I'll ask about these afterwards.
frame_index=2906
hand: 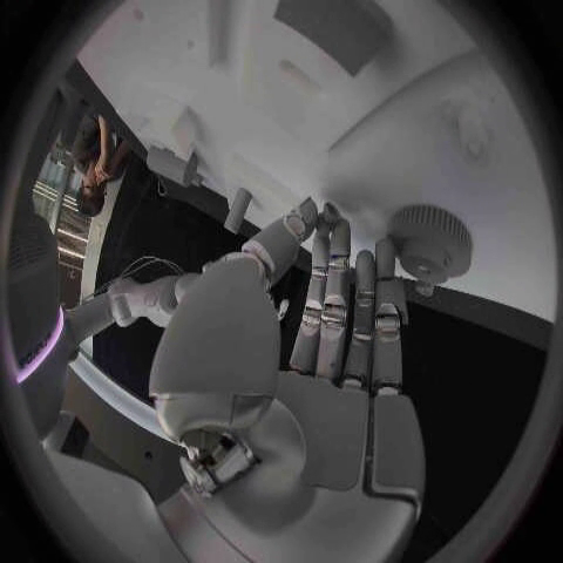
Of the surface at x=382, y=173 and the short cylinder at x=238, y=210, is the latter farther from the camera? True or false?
true
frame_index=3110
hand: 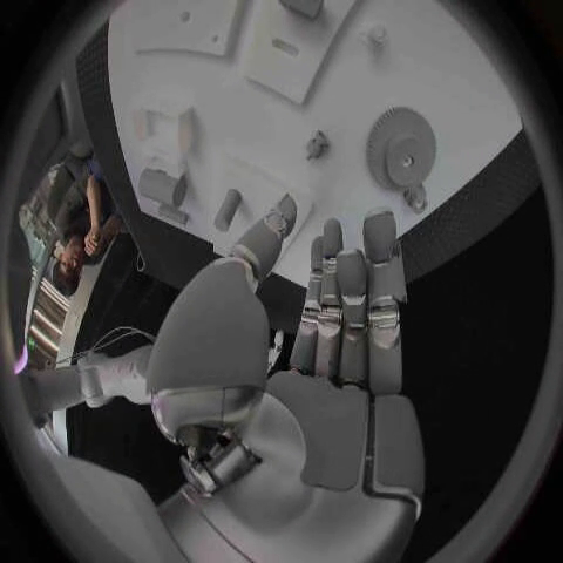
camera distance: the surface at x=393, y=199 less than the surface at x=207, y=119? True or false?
false
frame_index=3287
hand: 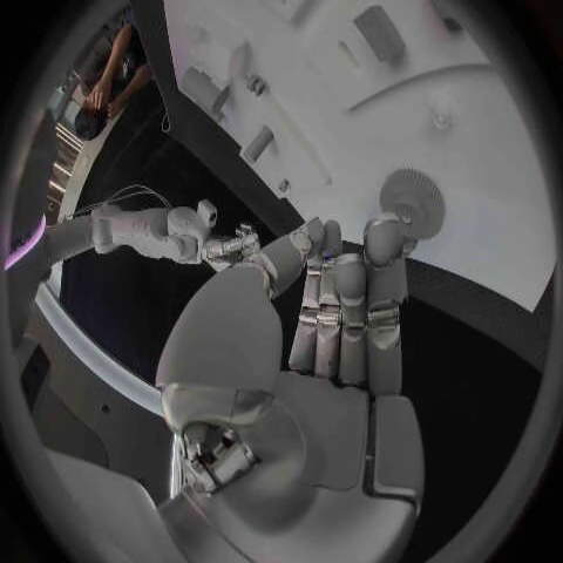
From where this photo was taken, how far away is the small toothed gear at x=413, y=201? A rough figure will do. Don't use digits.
ninety-six millimetres
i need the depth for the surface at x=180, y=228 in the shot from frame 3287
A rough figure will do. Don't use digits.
three hundred nine millimetres
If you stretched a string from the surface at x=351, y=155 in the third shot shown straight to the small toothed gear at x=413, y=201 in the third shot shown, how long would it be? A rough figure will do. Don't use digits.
seventy millimetres
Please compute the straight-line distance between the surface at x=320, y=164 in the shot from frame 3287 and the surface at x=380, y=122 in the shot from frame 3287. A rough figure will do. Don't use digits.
eighty-nine millimetres
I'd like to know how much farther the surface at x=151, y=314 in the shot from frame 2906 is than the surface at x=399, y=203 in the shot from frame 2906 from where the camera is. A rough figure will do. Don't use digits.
two hundred twenty-seven millimetres
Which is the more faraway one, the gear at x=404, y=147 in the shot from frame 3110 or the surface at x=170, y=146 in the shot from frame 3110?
the surface at x=170, y=146 in the shot from frame 3110
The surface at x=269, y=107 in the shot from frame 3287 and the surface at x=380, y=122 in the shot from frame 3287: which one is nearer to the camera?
the surface at x=380, y=122 in the shot from frame 3287
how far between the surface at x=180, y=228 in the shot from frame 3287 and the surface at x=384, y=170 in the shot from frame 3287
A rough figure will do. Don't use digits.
three hundred eighty millimetres
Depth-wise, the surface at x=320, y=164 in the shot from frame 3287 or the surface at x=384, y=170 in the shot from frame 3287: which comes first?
the surface at x=384, y=170 in the shot from frame 3287
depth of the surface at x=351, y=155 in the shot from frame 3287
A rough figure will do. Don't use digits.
one hundred twenty-nine millimetres
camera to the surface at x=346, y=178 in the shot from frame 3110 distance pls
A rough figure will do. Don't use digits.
one hundred thirty-seven millimetres
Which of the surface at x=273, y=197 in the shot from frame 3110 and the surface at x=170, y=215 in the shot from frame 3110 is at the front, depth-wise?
the surface at x=273, y=197 in the shot from frame 3110
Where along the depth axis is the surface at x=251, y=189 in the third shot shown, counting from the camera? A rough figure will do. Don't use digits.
four hundred forty millimetres
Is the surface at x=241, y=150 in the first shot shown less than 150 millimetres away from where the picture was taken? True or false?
true
